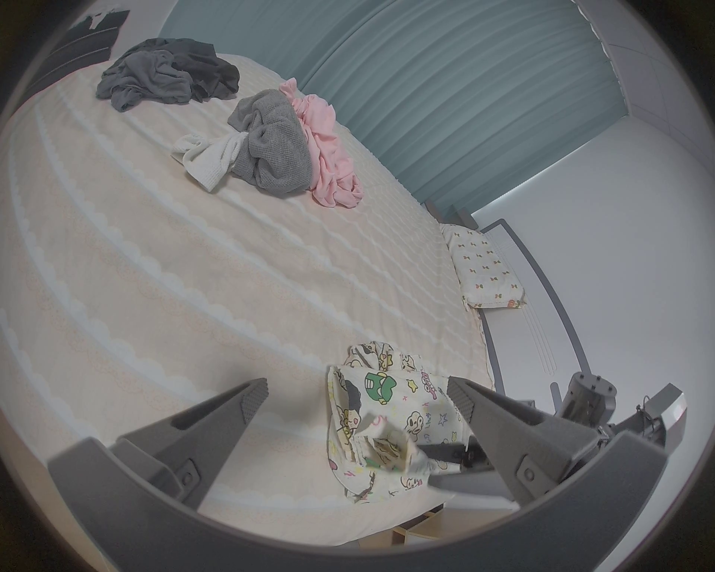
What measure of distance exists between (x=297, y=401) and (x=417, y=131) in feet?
5.355

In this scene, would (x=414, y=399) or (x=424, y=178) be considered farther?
(x=424, y=178)

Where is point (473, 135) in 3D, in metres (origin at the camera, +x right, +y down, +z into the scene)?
(0.865, -1.117, 1.060)

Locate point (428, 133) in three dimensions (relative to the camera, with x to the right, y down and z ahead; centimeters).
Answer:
(52.0, -110.7, 112.1)

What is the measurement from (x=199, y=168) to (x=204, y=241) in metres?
0.104

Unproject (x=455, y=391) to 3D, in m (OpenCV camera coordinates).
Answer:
(0.050, 0.053, 0.083)

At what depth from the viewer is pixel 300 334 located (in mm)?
224

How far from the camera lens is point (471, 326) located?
79.2 cm

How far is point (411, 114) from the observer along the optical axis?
1035mm

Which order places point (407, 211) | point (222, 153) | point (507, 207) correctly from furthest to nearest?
point (507, 207) > point (407, 211) > point (222, 153)

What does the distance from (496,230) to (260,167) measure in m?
1.583

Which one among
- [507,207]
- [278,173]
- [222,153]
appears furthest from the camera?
[507,207]

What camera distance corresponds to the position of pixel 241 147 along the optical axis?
0.227 m

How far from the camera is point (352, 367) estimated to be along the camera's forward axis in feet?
0.730

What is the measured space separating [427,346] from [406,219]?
56.0 centimetres

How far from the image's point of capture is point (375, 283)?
38.2cm

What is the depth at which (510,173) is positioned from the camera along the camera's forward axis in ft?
3.960

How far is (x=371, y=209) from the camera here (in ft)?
1.791

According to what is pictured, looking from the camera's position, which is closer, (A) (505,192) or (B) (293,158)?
(B) (293,158)

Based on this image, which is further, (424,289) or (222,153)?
(424,289)

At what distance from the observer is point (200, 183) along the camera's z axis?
0.606 feet

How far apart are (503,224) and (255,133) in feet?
5.325

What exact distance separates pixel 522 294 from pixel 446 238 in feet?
1.860
